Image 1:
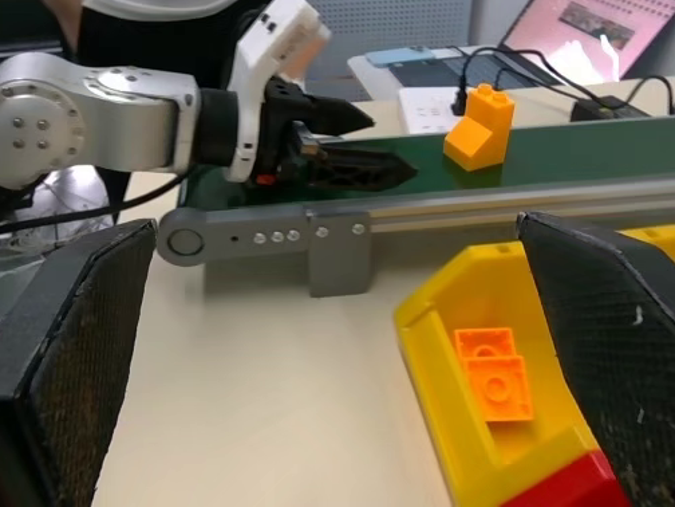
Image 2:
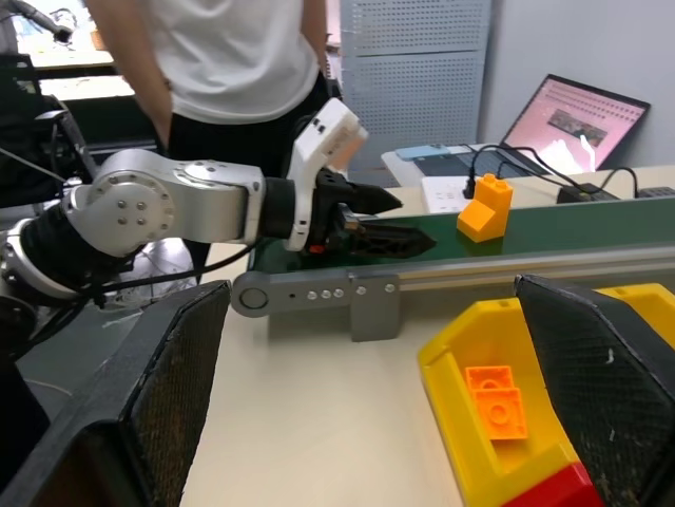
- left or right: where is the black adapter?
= right
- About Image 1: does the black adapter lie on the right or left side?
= right
